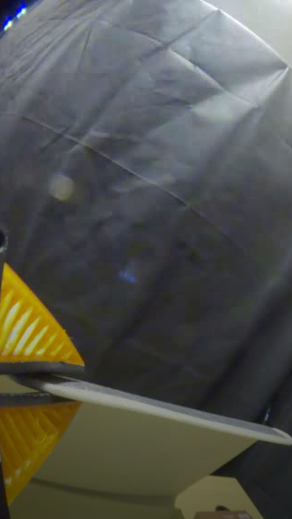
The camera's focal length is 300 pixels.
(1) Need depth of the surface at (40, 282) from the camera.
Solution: 68.4cm
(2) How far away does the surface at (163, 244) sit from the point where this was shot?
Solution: 75.5cm
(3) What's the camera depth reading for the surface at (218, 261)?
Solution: 79.6cm
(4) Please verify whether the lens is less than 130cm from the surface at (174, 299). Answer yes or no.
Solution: yes
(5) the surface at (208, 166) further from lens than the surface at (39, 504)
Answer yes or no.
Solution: yes
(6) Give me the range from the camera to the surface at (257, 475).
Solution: 74.6cm
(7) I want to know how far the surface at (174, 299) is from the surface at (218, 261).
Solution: 17.2cm
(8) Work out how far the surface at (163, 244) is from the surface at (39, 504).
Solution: 63.0cm
